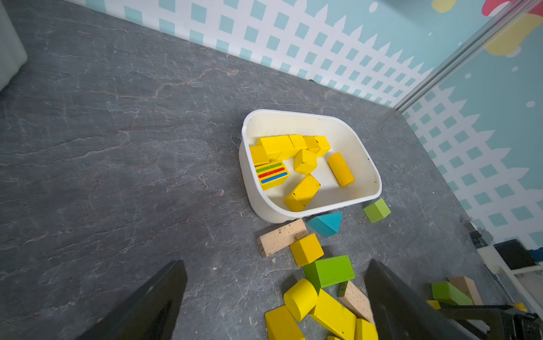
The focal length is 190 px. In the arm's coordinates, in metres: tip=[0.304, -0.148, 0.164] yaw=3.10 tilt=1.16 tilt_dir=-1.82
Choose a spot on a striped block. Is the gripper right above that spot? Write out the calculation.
Striped block: pixel (272, 174)
Going straight down, the gripper lands at: (214, 296)
Offset right in the image ~ 0.053 m
Offset up in the image ~ 0.142 m
Image right, in the arm's axes = (cos(yaw), sin(yaw)) = (cos(3.10), sin(3.10)) = (-0.999, 0.042)
Image up, in the arm's axes = (-sin(yaw), cos(yaw)) = (-0.042, -0.999)
Move = offset right * image right + offset up * image up = 0.053 * (-0.999, 0.042) + 0.142 * (-0.042, -0.999) = (-0.059, -0.140) m
New position = tip + move = (0.304, -0.148) + (-0.059, -0.140) = (0.245, -0.288) m
Length of the move = sqrt((-0.059)**2 + (-0.140)**2) = 0.152 m
Lined up (within 0.02 m)? 0.152 >= 0.02, so no
